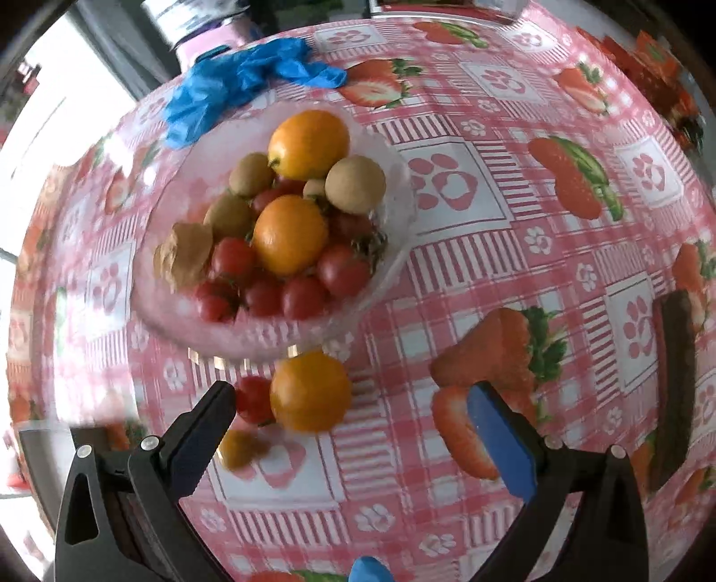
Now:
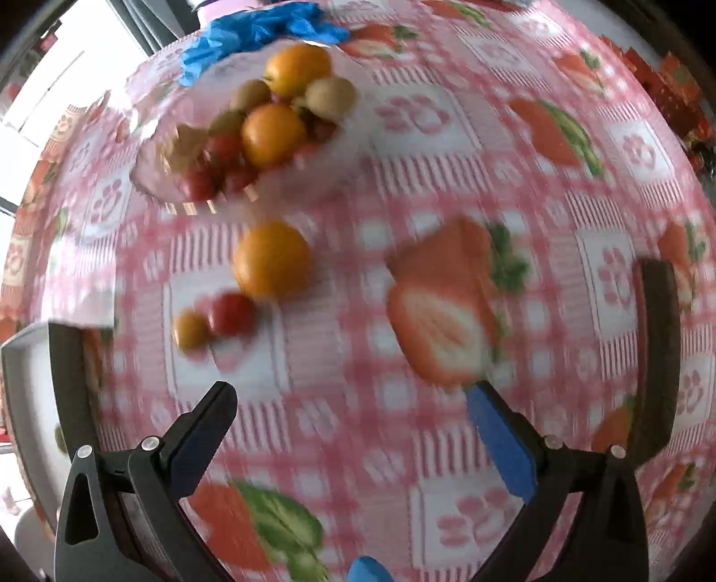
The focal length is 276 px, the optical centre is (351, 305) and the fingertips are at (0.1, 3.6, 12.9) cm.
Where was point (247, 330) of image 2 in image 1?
[295, 448]
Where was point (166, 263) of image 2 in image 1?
[189, 375]
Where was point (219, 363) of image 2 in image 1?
[269, 479]
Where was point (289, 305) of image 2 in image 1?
[336, 425]
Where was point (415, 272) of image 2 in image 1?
[460, 378]
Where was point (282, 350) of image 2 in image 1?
[334, 466]
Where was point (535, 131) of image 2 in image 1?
[557, 179]
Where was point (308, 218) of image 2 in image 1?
[346, 333]
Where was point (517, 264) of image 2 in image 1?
[554, 347]
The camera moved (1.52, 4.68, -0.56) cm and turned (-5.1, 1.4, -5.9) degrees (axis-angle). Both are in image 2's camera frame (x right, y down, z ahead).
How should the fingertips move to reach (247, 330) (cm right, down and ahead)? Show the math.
Match in image 1: (295, 448)
Lens distortion: too large to triangulate
Depth by eye ~ 13.9 cm
Right of the camera ~ -5.6 cm
Down from the camera ~ 1.3 cm
Offset = (right, down, depth) - fingertips = (-5.6, 1.3, 13.9) - (0.1, 3.6, 12.9) = (-5.7, -2.3, 1.0) cm
Would closing now pinch that exact spot? no
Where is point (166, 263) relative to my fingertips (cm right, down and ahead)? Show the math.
Match in image 1: (189, 375)
Lens distortion: too large to triangulate
Depth by eye ~ 14.9 cm
Right of the camera ~ -12.1 cm
Down from the camera ~ -2.8 cm
Offset = (right, down, depth) - fingertips = (-12.1, -2.8, 14.9) - (0.1, 3.6, 12.9) = (-12.2, -6.4, 2.0) cm
Would closing now pinch that exact spot? no
